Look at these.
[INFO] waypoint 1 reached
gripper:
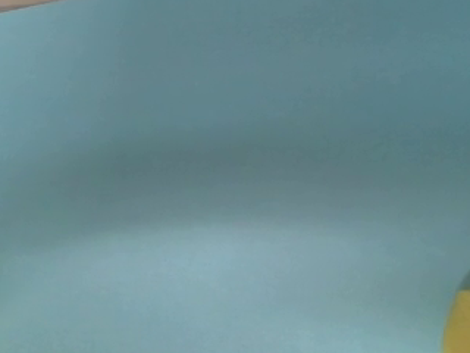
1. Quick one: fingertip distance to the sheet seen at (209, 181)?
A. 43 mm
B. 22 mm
B
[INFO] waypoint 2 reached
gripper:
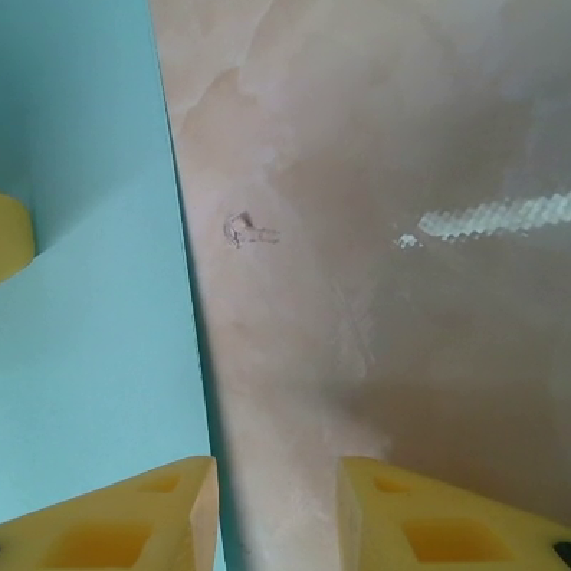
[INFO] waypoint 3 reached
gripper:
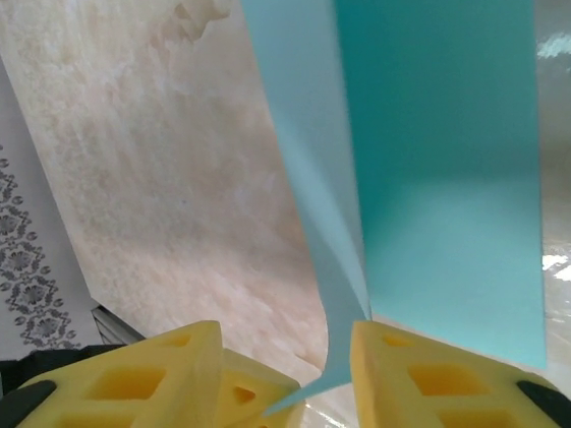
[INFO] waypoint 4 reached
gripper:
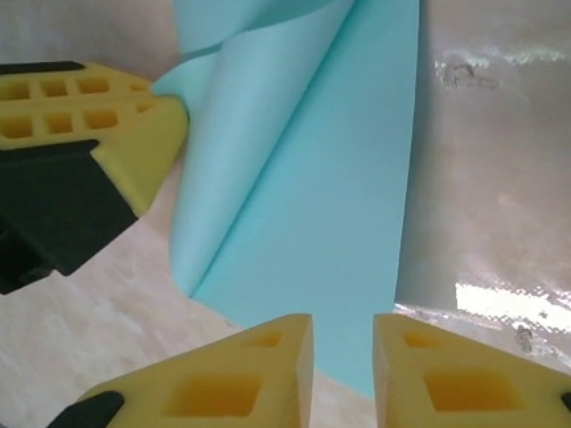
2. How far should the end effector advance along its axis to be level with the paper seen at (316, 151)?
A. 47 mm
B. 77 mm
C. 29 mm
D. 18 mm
B
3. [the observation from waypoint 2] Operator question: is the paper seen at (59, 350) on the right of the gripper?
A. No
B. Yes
A
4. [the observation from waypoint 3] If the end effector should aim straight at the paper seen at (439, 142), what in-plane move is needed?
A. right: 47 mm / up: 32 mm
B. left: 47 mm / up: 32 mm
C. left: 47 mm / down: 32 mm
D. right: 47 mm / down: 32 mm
A
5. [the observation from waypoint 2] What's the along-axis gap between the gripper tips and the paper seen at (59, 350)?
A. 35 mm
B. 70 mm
B
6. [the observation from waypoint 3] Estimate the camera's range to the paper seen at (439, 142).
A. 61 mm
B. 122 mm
B
